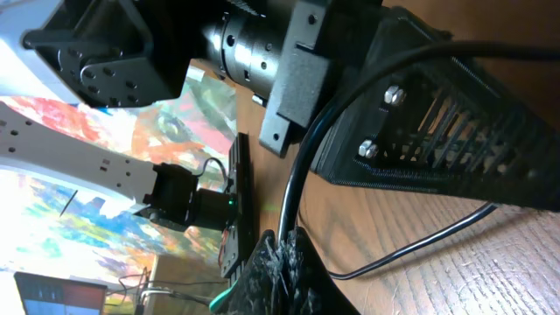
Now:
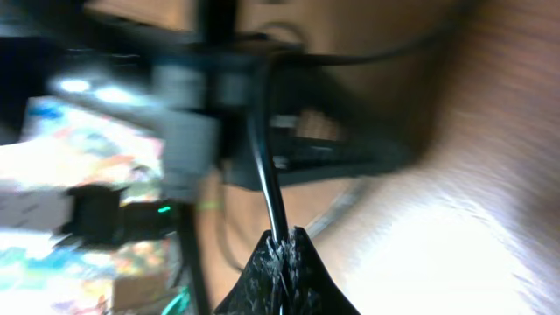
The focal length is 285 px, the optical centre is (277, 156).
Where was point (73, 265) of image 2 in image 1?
[131, 231]
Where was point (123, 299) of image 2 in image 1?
[163, 275]
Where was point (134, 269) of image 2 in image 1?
[178, 249]
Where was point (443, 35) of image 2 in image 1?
out of view
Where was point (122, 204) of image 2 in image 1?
[197, 188]
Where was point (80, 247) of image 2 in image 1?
[151, 219]
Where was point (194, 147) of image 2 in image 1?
moved
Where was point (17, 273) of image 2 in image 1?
[87, 227]
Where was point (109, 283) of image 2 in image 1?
[155, 256]
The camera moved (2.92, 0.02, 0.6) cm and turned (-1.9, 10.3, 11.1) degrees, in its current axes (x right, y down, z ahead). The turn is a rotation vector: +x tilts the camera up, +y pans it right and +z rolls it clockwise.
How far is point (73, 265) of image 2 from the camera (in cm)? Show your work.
Match in image 1: (131, 231)
Lens distortion: small
Corrected for the turn = (131, 231) rotated by (1.9, -10.3, -11.1) degrees = (80, 264)
Parallax in x = 80 - 73 = 7 px, too small to triangulate
Depth ~ 131.2 cm
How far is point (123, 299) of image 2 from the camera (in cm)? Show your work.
Match in image 1: (163, 275)
Lens distortion: small
Corrected for the turn = (163, 275) rotated by (1.9, -10.3, -11.1) degrees = (128, 300)
Parallax in x = 128 - 123 = 5 px, too small to triangulate
Depth ~ 143.8 cm
